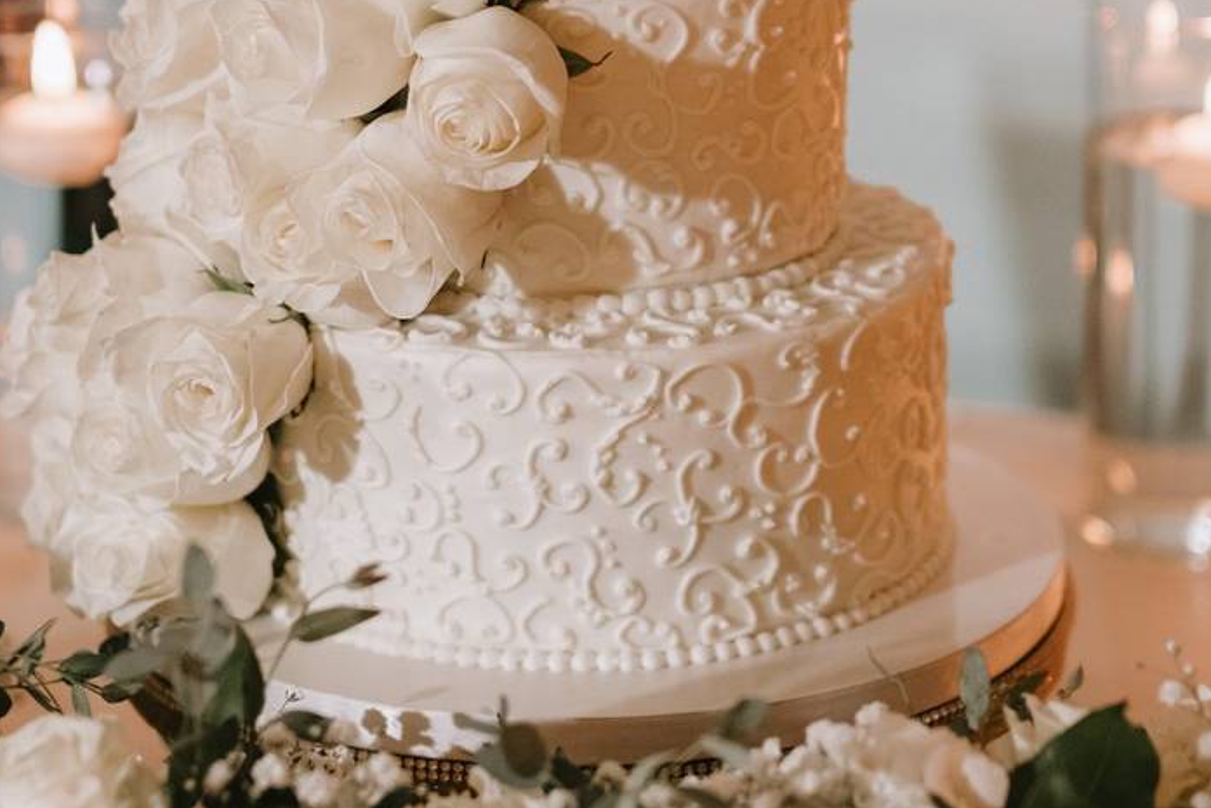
Does the white flower cluster at pixel (x=148, y=423) appear deeper in the image than the floating candle at pixel (x=56, y=120)? True or false?

False

Is the distance from the camera to the surface at (x=1022, y=99) smaller than the distance from the camera to the bottom cake tier at pixel (x=641, y=463)? True or false?

False

If I'm looking through this camera, how far away is the white rose at pixel (x=190, y=402)?

Approximately 1.21 metres

the surface at (x=876, y=249) vs the surface at (x=1036, y=35), which is further away

The surface at (x=1036, y=35)

What depth would a depth sensor at the camera report for the surface at (x=339, y=266)?

Approximately 1.18 metres

how far the surface at (x=1022, y=99) from the white flower cluster at pixel (x=148, y=423)

Approximately 0.87 metres

Using depth, how far is the floating candle at pixel (x=56, y=120) from the bottom cake tier at pixel (x=641, y=463)?

Approximately 0.57 metres

Distance of the surface at (x=339, y=266) relative to the white rose at pixel (x=190, y=402)?

Approximately 0.08 metres

